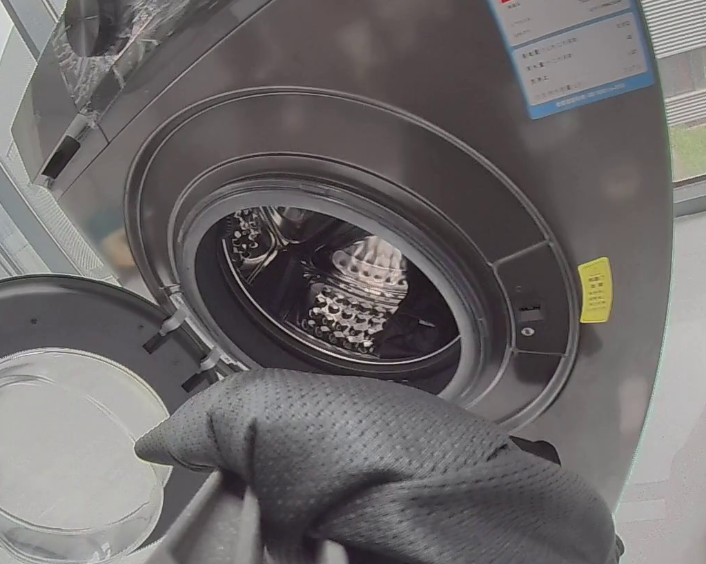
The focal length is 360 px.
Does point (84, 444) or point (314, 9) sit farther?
point (84, 444)

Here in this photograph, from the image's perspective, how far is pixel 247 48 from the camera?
0.576 feet

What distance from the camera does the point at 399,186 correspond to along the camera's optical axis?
22.5cm

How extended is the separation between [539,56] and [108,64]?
278 millimetres

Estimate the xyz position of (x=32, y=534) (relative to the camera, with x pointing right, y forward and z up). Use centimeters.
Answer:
(-40.9, 30.7, -36.6)

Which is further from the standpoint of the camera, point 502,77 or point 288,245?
point 288,245

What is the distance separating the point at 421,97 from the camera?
6.86 inches

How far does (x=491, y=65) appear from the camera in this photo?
0.153 meters

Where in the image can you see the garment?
[390,475]

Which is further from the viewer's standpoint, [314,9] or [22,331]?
[22,331]

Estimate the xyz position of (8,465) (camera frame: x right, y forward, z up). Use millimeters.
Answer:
(-415, 295, -251)

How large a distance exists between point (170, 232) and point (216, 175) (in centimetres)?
10.8

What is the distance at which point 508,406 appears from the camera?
33.8cm

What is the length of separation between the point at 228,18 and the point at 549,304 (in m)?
0.275

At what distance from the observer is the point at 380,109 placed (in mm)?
186

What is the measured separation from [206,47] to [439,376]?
381 mm

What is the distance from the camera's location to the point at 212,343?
1.479 feet

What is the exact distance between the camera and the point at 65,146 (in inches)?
10.74
